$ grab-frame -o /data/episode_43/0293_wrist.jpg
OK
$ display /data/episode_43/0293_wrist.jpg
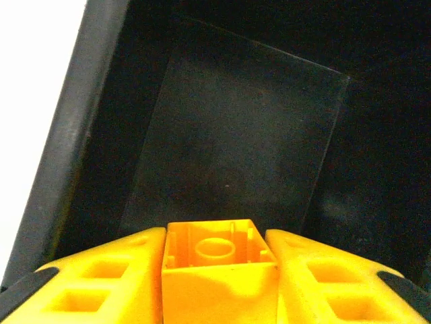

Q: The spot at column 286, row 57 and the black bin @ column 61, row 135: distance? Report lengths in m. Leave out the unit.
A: 0.120
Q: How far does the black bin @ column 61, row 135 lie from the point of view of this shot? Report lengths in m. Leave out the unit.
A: 0.068
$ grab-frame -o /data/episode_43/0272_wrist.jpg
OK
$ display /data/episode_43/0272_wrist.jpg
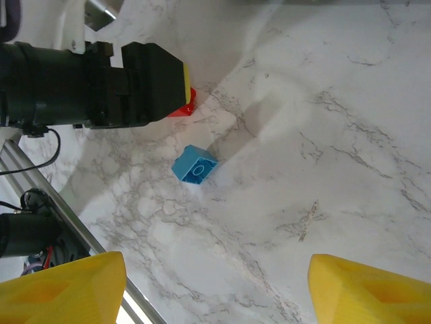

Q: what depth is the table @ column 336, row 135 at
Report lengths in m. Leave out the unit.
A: 0.210
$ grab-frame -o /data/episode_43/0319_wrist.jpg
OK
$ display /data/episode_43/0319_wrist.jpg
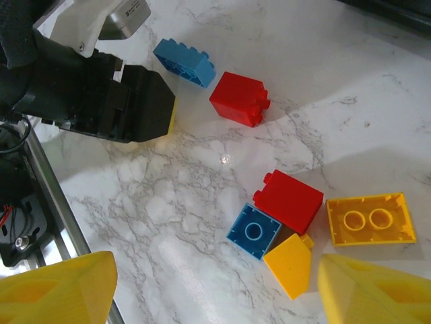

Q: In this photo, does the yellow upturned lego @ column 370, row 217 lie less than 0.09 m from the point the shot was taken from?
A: No.
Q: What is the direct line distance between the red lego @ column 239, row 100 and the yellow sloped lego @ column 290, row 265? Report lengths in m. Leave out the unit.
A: 0.135
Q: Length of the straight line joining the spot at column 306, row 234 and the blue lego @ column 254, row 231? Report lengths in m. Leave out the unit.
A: 0.038
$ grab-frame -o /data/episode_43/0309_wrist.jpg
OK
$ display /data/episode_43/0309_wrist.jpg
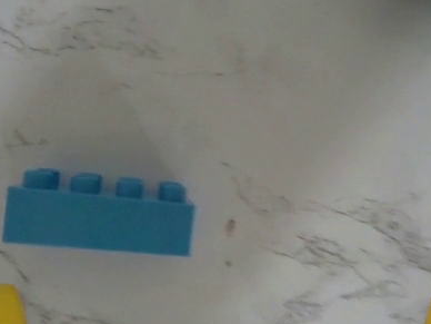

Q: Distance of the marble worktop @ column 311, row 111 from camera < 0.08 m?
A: No.
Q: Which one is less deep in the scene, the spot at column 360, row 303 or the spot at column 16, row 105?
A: spot at column 16, row 105
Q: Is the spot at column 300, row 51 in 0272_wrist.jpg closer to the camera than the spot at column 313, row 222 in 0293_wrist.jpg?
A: No.
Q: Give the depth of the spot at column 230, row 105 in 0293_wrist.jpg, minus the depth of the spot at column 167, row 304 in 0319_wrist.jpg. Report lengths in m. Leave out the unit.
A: -0.082
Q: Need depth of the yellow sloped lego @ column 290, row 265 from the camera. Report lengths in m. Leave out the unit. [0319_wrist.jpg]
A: 0.173
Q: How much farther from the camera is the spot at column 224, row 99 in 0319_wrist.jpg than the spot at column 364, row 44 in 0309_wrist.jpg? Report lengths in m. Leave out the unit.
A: 0.035
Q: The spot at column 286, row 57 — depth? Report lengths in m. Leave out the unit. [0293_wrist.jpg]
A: 0.143
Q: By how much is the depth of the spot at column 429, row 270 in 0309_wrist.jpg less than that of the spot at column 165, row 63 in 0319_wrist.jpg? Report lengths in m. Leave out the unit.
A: 0.090
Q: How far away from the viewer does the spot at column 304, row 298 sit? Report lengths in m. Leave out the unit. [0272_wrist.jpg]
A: 0.203
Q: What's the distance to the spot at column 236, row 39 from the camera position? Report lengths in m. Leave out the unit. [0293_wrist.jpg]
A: 0.140
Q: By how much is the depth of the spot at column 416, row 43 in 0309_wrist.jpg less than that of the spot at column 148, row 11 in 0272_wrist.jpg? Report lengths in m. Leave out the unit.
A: 0.179
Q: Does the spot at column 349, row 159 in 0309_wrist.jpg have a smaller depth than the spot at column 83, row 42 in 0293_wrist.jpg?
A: No.
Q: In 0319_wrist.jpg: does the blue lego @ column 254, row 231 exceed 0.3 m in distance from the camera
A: No.
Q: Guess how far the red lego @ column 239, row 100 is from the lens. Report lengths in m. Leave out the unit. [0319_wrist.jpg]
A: 0.226
